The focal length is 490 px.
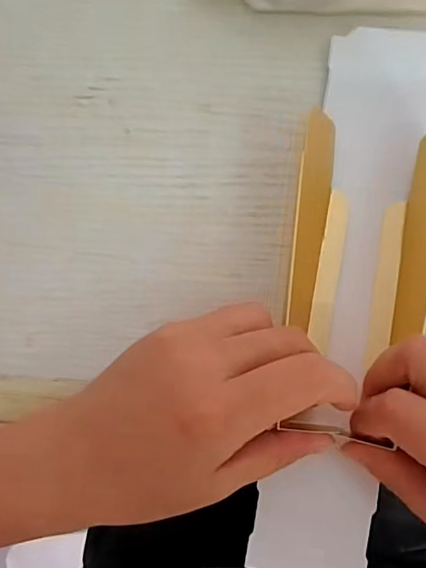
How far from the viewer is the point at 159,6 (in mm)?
265

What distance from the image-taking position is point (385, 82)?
9.29 inches

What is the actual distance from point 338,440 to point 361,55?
6.84 inches

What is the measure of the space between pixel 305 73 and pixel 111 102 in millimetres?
96

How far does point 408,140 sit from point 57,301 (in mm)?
181

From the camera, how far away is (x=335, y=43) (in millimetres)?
240

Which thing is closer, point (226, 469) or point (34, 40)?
point (226, 469)

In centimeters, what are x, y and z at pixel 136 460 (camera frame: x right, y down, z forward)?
(-2.6, 6.1, 16.3)

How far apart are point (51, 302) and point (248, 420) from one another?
0.13 m

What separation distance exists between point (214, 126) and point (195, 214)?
43 mm

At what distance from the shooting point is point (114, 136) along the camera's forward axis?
254 mm

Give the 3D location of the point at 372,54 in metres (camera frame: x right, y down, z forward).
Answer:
(0.072, -0.103, 0.237)

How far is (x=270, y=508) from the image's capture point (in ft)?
0.70

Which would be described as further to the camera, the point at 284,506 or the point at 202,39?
the point at 202,39

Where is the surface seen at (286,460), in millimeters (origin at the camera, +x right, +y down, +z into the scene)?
(29, 71, 190)

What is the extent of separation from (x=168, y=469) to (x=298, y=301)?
0.320ft

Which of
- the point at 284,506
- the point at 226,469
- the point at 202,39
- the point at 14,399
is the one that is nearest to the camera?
the point at 226,469

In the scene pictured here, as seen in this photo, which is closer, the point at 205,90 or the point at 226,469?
the point at 226,469

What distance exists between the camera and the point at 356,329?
8.76 inches

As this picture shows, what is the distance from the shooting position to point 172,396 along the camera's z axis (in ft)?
0.53

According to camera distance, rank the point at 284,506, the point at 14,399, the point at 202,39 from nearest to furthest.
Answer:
the point at 284,506 → the point at 14,399 → the point at 202,39

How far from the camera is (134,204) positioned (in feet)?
0.81

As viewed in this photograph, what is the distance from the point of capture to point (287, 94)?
0.807ft
